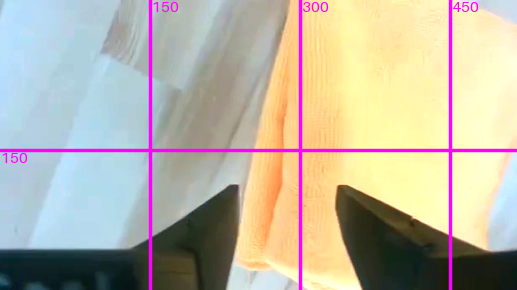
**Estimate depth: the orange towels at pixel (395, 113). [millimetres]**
158

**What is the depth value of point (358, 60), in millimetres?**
147

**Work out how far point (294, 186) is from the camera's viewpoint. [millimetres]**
142

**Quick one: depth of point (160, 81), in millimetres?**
144

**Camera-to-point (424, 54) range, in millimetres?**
154

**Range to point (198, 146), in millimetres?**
154

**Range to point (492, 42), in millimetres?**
158

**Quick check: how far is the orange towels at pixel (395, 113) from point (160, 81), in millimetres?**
133

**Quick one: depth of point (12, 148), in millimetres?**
140

